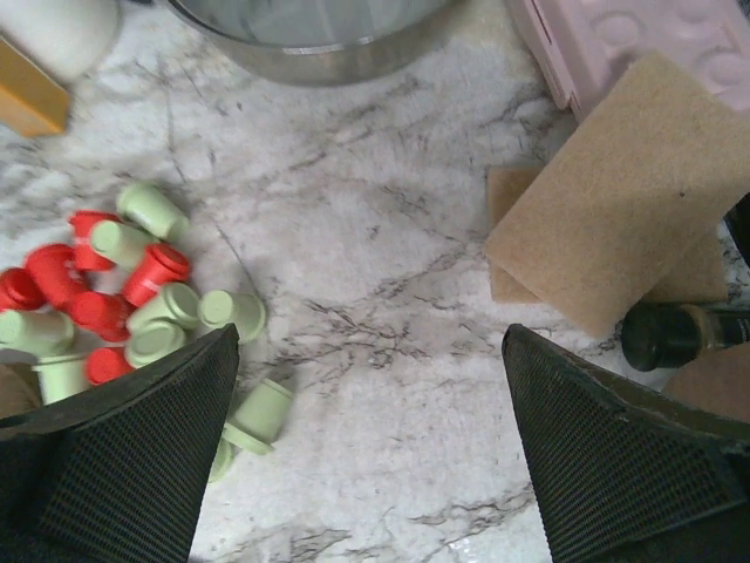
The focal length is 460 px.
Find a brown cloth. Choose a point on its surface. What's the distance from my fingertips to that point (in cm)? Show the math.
Where the fingertips would meet: pixel (359, 340), depth ≈ 14.9 cm
Brown cloth: pixel (652, 170), depth ≈ 26.8 cm
Ahead = object depth − fingertip depth = 26.8 − 14.9 = 11.9 cm
Right of the fingertips ≈ 16.7 cm
Down from the fingertips ≈ -8.5 cm
Straight-line distance = √(ahead² + right² + down²) = √(11.9² + 16.7² + (-8.5)²) = 22.2 cm
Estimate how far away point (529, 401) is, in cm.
12.3
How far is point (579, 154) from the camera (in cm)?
27.2
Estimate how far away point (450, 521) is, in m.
0.287
